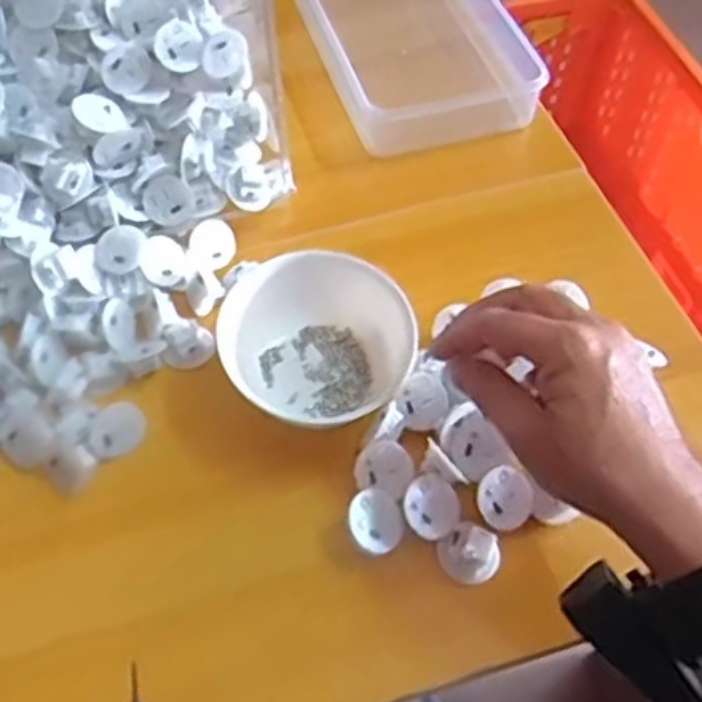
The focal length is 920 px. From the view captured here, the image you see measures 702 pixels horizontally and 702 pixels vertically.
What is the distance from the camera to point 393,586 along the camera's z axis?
53.2 centimetres

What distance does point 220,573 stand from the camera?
0.53 m

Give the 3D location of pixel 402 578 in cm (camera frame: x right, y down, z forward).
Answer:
(2.8, 12.4, 53.2)

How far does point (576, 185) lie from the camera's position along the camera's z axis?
0.67 m

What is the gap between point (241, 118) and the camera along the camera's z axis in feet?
1.99

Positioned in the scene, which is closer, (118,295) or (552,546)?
(552,546)

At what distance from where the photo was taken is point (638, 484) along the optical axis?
0.42m

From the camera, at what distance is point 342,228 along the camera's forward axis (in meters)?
0.66

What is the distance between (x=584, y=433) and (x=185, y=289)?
28.2cm

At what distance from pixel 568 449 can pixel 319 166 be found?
0.32m

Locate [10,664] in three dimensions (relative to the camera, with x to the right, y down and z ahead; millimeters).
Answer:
(-176, 159, 488)

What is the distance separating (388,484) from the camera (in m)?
0.53

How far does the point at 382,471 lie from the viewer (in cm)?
52.8

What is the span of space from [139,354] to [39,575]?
0.442 ft

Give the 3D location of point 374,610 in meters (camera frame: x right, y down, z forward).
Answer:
(0.011, 0.140, 0.528)

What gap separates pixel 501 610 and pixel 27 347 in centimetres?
31.1

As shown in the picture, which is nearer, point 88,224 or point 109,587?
point 109,587

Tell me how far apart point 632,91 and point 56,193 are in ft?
2.78

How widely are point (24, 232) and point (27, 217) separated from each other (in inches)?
0.54

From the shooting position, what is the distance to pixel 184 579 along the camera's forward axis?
52.0 centimetres

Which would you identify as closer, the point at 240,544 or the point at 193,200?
the point at 240,544
